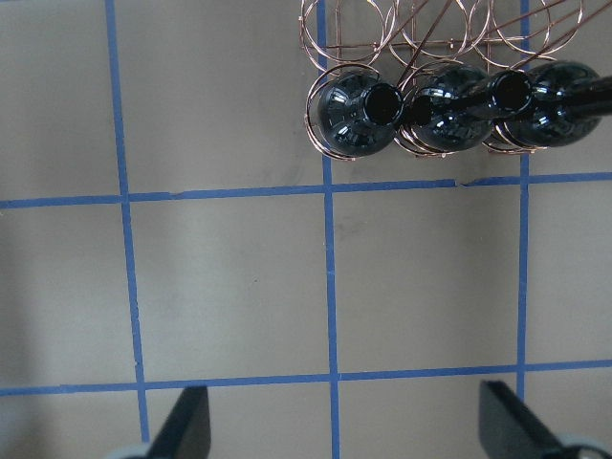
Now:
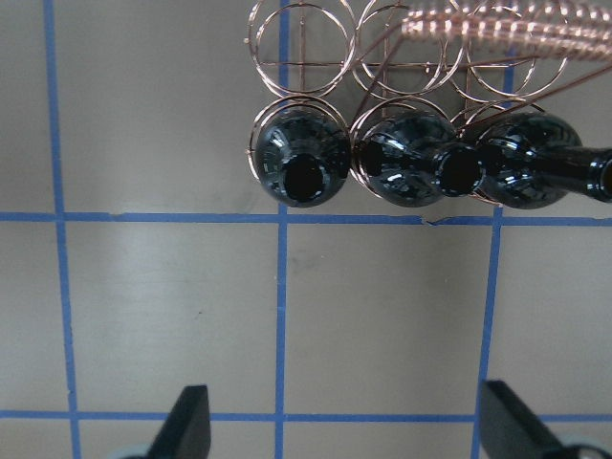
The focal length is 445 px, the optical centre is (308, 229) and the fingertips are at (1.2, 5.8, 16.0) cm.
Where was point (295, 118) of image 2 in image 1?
[350, 76]
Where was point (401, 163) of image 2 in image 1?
[449, 108]
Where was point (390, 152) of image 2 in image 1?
[437, 101]
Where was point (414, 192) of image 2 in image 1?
[458, 136]
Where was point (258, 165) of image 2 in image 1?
[322, 123]
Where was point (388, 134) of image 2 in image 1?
[433, 87]
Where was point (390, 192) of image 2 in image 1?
[438, 137]
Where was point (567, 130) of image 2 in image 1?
[589, 71]
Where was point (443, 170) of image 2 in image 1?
[498, 92]
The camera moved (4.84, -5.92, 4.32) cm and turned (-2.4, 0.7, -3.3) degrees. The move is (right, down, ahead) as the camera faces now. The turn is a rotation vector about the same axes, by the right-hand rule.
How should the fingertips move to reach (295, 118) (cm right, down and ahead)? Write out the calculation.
In image 1: (350, 76)
Lens distortion: small
Corrected for the turn = (350, 76) rotated by (2.4, -0.7, 3.3) degrees = (355, 58)
Parallax in x = 355 - 295 = 60 px
Pixels from centre = 355 - 308 = 47 px
Depth = (focal length * move right - pixels from centre * move ahead) / parallax = (445 * 4.84 - 47 * 4.32) / 60 = (2153.8 - 203.04) / 60 = 1950.76 / 60 = 32.5 cm
Right of the camera = (x - centre x) * depth / focal length = (295 - 308) * 32.5 / 445 = -0.9 cm
Down from the camera = (y - centre y) * depth / focal length = (118 - 229) * 32.5 / 445 = -8.1 cm
Offset = (right, down, depth) - fingertips = (-0.9, -8.1, 32.5) - (1.2, 5.8, 16.0) = (-2.1, -13.9, 16.5) cm
Between the fingers? no
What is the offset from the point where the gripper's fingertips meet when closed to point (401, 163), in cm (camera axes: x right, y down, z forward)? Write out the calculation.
In image 1: (449, 108)
Lens distortion: small
Corrected for the turn = (449, 108) rotated by (2.4, -0.7, 3.3) degrees = (452, 97)
Parallax in y = 97 - 163 = -66 px
Pixels from centre = 97 - 229 = -132 px
Depth = (focal length * move down - pixels from centre * move ahead) / parallax = (445 * (-5.92) - (-132) * 4.32) / (-66) = (-2634.4 - (-570.24)) / (-66) = -2064.16 / (-66) = 31.3 cm
Right of the camera = (x - centre x) * depth / focal length = (401 - 308) * 31.3 / 445 = 6.5 cm
Down from the camera = (y - centre y) * depth / focal length = (163 - 229) * 31.3 / 445 = -4.6 cm
Offset = (right, down, depth) - fingertips = (6.5, -4.6, 31.3) - (1.2, 5.8, 16.0) = (5.3, -10.4, 15.3) cm
Between the fingers? no
